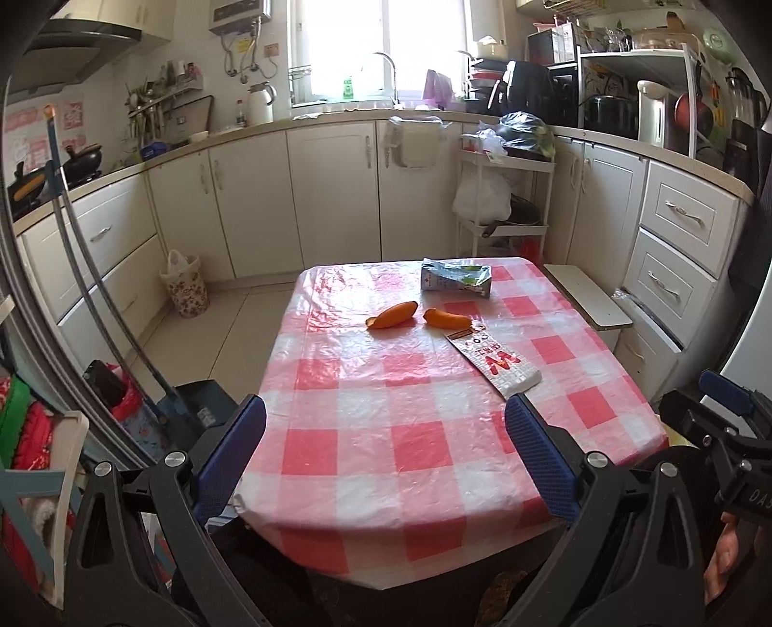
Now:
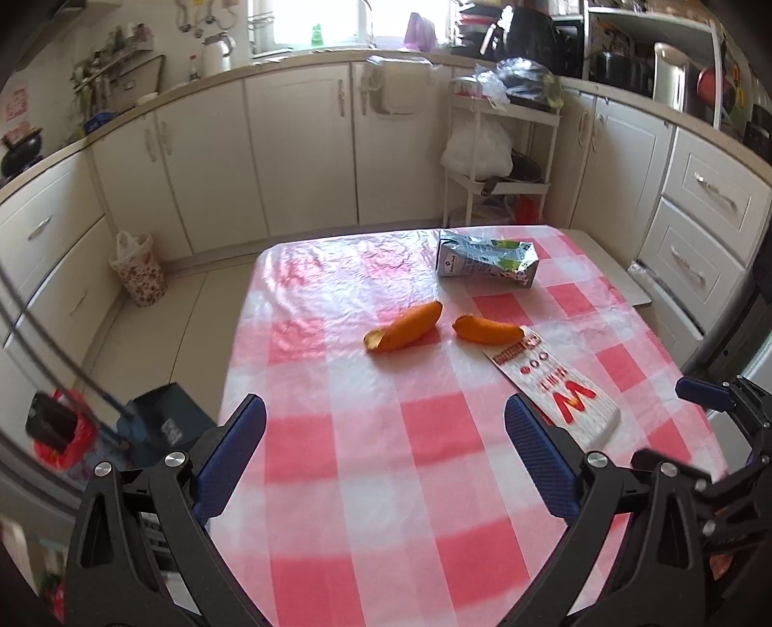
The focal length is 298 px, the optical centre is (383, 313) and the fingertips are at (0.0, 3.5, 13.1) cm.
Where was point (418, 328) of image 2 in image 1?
[400, 317]
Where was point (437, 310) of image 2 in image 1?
[414, 307]
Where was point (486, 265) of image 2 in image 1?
[452, 281]
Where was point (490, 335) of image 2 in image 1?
[446, 322]
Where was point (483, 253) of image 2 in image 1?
[452, 274]
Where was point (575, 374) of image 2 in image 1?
[506, 348]
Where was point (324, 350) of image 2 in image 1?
[340, 327]
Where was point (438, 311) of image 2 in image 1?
[415, 308]
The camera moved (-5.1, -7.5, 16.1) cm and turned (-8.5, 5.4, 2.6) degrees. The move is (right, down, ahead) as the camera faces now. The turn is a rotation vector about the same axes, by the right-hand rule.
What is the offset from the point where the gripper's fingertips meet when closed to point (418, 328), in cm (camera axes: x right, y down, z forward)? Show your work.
Same point in image 1: (400, 317)
Lens distortion: small
Without the rotation = (400, 317) rotated by (8.5, -5.4, -2.6) degrees = (371, 272)
Shift in y = 272 - 328 = -56 px
Pixels from centre = 272 - 313 = -41 px
Depth = (focal length · move down - pixels from centre · move ahead) / shift = (298 · (-7.5) - (-41) · 16.1) / (-56) = (-2235 - (-660.1)) / (-56) = -1574.9 / (-56) = 28.1 cm
Right of the camera = (x - centre x) · depth / focal length = (418 - 383) · 28.1 / 298 = 3.3 cm
Down from the camera = (y - centre y) · depth / focal length = (328 - 313) · 28.1 / 298 = 1.4 cm
Offset = (right, down, depth) - fingertips = (3.3, 1.4, 28.1) - (0.0, 3.5, 13.1) = (3.3, -2.1, 15.0) cm
Between the fingers? no
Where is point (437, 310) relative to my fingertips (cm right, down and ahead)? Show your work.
Same point in image 1: (414, 307)
Lens distortion: small
Without the rotation = (414, 307) rotated by (8.5, -5.4, -2.6) degrees = (385, 262)
Shift in x = 385 - 437 = -52 px
Pixels from centre = 385 - 383 = 2 px
Depth = (focal length · move right - pixels from centre · move ahead) / shift = (298 · (-5.1) - 2 · 16.1) / (-52) = (-1519.8 - 32.2) / (-52) = -1552 / (-52) = 29.8 cm
Right of the camera = (x - centre x) · depth / focal length = (437 - 383) · 29.8 / 298 = 5.4 cm
Down from the camera = (y - centre y) · depth / focal length = (310 - 313) · 29.8 / 298 = -0.3 cm
Offset = (right, down, depth) - fingertips = (5.4, -0.3, 29.8) - (0.0, 3.5, 13.1) = (5.4, -3.8, 16.7) cm
Between the fingers? no
